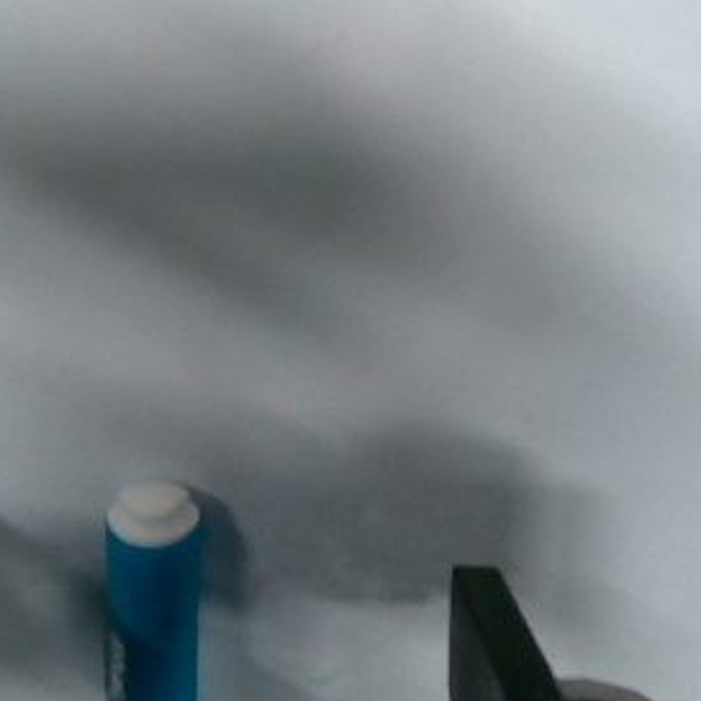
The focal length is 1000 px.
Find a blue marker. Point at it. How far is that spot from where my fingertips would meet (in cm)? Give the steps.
Where the fingertips would meet: pixel (195, 599), depth ≈ 16.4 cm
Blue marker: pixel (152, 671), depth ≈ 16.6 cm
Forward = object depth - fingertip depth = 16.6 - 16.4 = 0.2 cm
Right of the fingertips ≈ -0.7 cm
Down from the fingertips ≈ 1.3 cm
Distance = sqrt(forward^2 + right^2 + down^2) = sqrt(0.2^2 + (-0.7)^2 + 1.3^2) = 1.5 cm
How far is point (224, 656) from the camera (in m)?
0.180
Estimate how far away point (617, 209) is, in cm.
16.1
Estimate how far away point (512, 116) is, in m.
0.158
